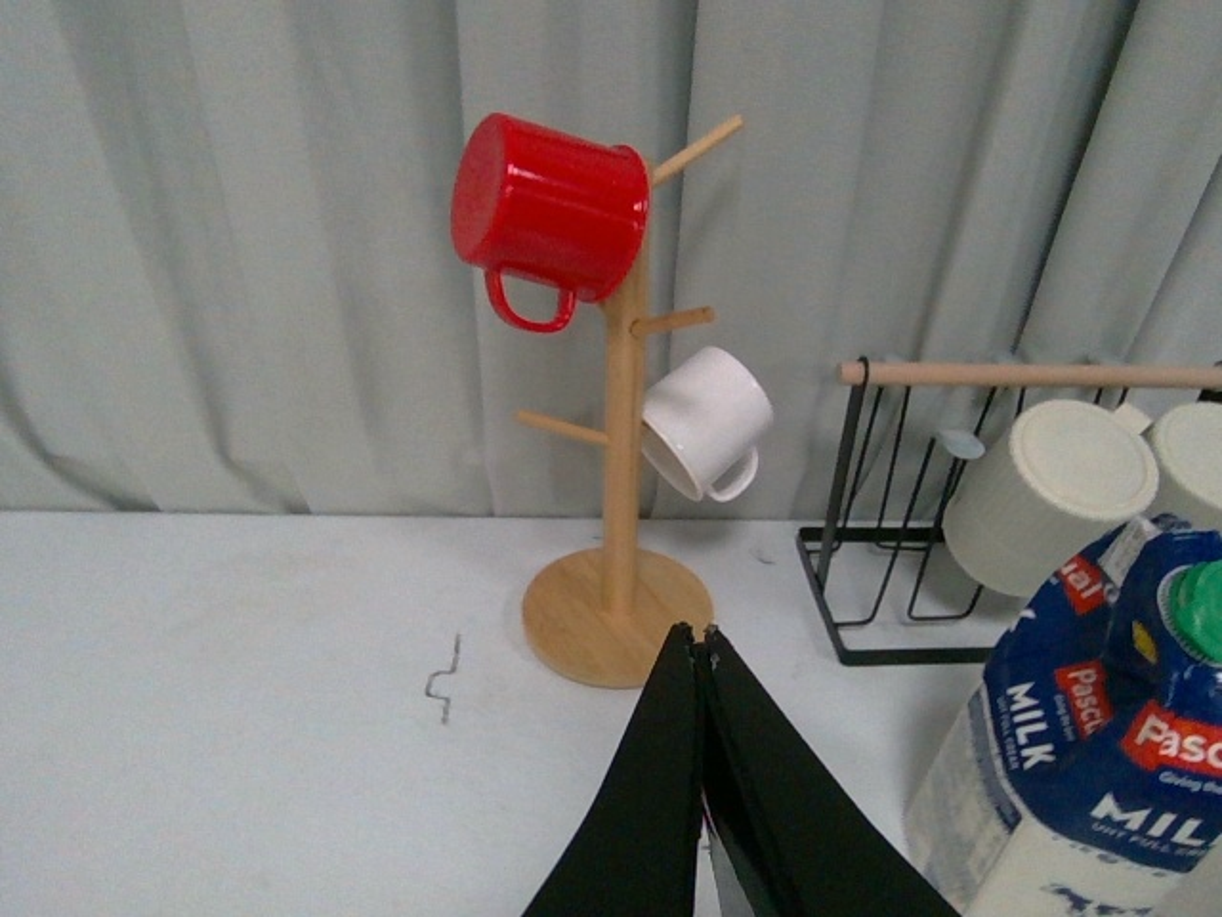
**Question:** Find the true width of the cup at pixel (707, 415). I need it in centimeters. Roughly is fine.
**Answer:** Roughly 8 cm.

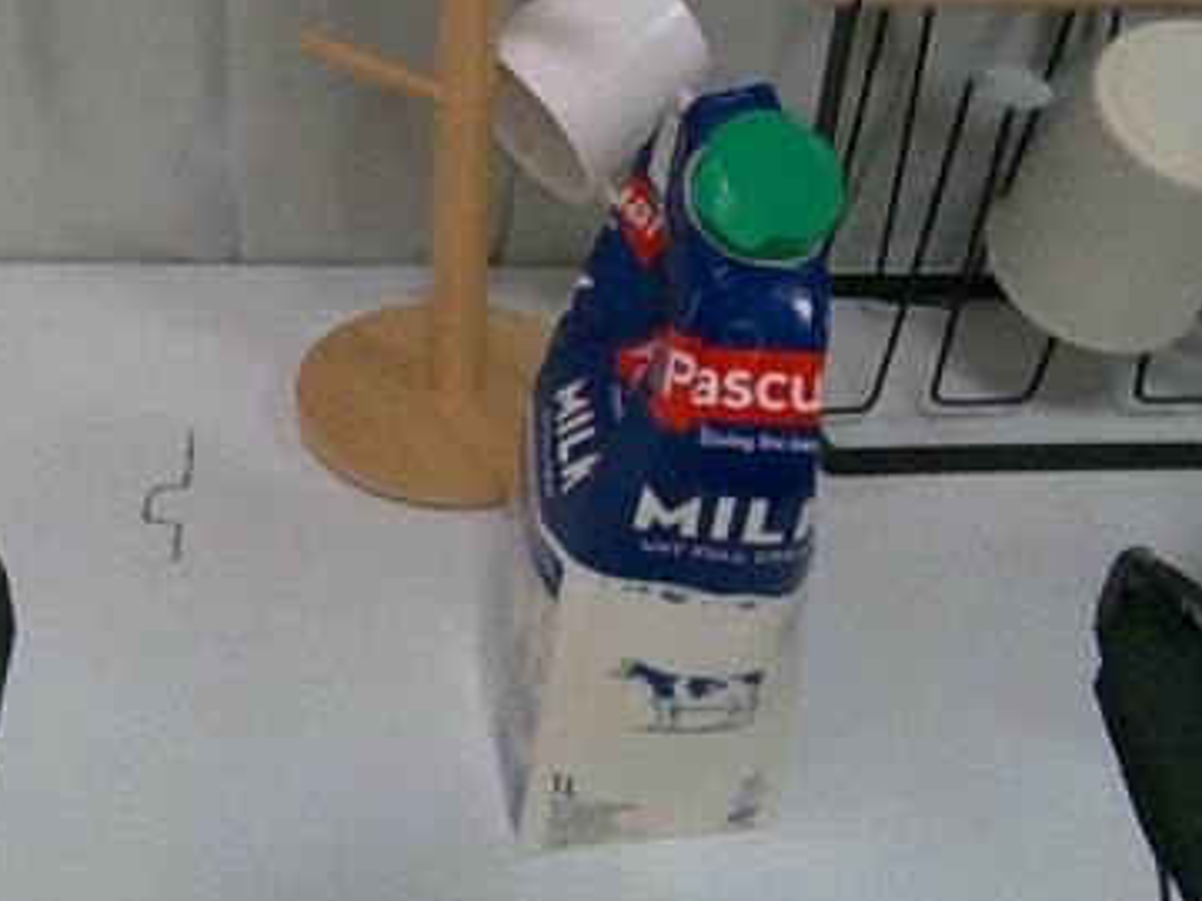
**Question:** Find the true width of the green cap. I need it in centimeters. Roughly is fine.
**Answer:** Roughly 3 cm.

